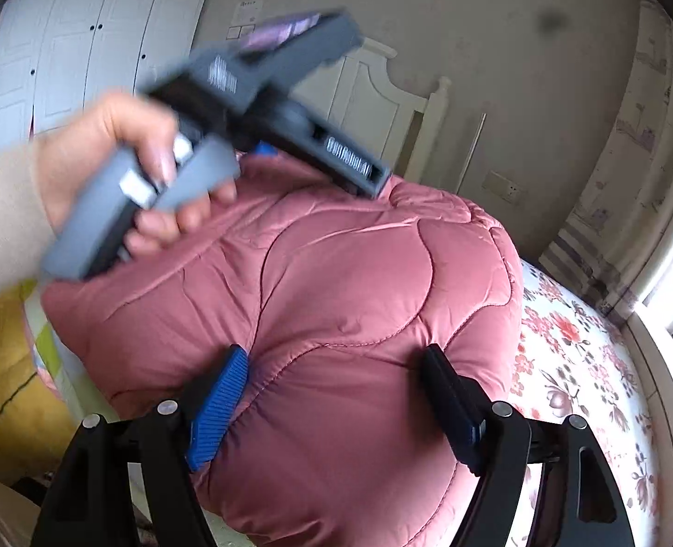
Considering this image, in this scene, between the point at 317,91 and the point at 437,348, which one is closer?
the point at 437,348

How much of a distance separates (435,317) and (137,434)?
4.99 inches

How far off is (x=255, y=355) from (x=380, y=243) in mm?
84

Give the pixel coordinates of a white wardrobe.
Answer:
[74, 53]

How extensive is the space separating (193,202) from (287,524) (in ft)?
0.482

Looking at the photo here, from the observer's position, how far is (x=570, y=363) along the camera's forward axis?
0.870ft

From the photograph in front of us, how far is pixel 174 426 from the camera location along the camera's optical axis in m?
0.061

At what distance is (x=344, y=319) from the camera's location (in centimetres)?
11.8

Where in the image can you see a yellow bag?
(6, 367)

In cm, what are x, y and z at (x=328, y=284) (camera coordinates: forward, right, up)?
(13.0, -0.4, -0.5)

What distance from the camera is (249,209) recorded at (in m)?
0.153

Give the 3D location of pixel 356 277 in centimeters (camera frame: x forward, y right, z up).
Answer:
(13.3, 0.9, -0.2)

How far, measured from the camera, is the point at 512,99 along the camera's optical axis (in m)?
0.854

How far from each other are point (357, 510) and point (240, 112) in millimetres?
155

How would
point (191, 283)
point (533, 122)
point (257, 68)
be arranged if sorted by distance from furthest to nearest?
point (533, 122), point (191, 283), point (257, 68)

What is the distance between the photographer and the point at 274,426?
9.3cm

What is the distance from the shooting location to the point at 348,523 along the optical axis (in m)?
0.067

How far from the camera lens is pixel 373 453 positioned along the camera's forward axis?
8.5cm
